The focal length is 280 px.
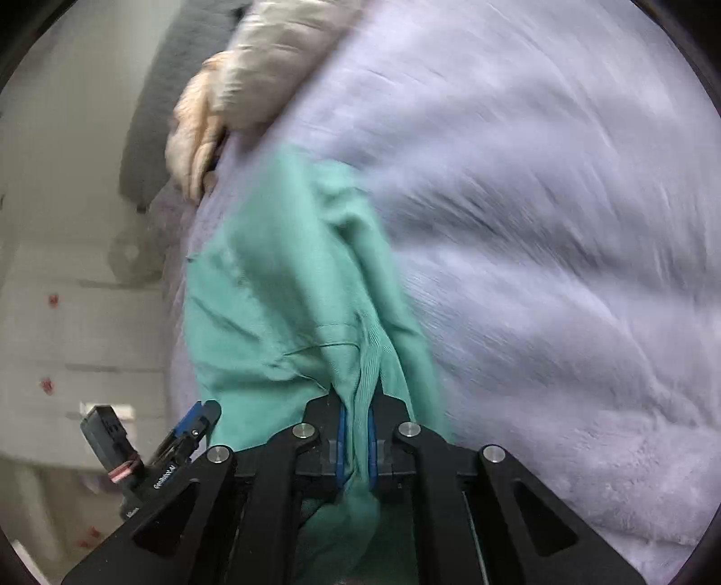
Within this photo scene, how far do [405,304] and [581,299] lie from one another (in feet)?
0.237

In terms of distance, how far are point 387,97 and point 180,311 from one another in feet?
2.281

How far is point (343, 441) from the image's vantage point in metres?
0.082

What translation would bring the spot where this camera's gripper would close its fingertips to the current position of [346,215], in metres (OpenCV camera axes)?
(-0.005, -0.084, 0.013)

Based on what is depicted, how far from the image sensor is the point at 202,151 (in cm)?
54.8

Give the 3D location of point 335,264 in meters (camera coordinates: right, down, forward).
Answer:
(-0.009, -0.020, 0.132)

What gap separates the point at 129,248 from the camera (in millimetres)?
1713

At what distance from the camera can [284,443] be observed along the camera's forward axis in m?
0.076

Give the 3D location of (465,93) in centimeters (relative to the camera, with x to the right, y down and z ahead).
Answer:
(5.5, -10.4, 9.8)

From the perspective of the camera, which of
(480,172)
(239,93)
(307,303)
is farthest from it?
(239,93)

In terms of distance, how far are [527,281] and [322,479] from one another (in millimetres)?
91

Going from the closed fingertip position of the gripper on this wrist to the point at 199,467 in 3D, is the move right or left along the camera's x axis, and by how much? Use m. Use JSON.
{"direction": "left", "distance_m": 0.045}

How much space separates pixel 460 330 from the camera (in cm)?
9.5

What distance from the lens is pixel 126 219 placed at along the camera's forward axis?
5.268 feet

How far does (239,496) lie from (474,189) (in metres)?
0.135

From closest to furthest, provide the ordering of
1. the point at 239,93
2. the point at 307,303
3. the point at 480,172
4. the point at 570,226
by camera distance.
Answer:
the point at 570,226 → the point at 480,172 → the point at 307,303 → the point at 239,93

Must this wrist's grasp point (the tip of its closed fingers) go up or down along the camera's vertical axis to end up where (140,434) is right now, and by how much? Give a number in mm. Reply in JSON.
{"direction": "down", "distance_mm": 908}

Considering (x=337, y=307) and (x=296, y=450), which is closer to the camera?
(x=296, y=450)

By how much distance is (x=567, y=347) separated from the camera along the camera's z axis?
66 millimetres

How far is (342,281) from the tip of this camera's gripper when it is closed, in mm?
48

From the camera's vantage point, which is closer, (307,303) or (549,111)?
(549,111)

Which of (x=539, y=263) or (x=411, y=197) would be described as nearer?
(x=539, y=263)

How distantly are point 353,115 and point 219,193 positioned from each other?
0.378 m

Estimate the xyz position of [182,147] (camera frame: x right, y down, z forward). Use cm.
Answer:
(-46.2, -42.9, 55.4)

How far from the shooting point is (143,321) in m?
1.823

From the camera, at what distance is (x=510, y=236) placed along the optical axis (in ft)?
0.282

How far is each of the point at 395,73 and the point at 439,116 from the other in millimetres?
67
